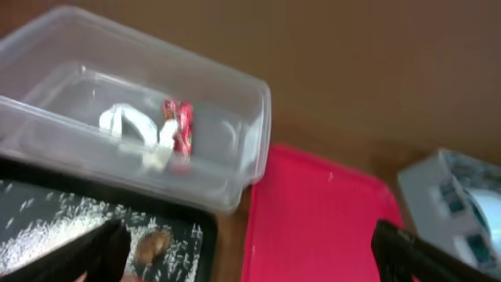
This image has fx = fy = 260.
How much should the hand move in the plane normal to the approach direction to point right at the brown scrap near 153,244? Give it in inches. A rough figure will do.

You'd move 4 inches left and 6 inches down.

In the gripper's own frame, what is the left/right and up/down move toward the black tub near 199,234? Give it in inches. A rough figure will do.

You'd move 3 inches left and 7 inches down.

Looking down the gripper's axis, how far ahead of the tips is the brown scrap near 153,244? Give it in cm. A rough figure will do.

14 centimeters along the approach axis.

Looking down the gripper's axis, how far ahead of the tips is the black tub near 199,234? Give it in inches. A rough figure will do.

7 inches along the approach axis.

